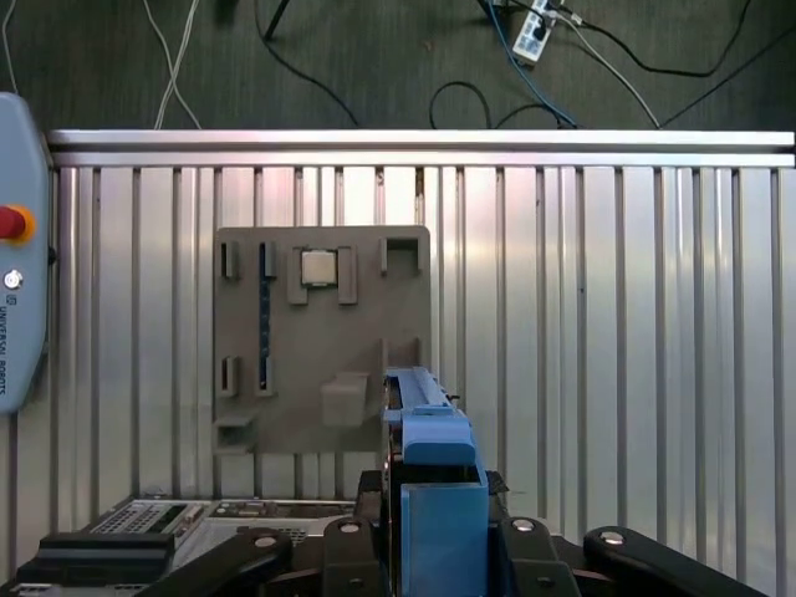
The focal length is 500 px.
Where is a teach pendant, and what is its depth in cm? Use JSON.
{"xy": [19, 312], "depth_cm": 44.6}
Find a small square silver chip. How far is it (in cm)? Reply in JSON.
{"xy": [320, 266], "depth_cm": 46.9}
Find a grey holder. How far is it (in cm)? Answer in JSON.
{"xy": [280, 424], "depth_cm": 47.4}
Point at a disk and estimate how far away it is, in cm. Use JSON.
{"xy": [434, 435], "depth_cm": 12.7}
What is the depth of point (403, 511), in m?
0.116
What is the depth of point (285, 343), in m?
0.475
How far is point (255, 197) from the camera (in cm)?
49.0
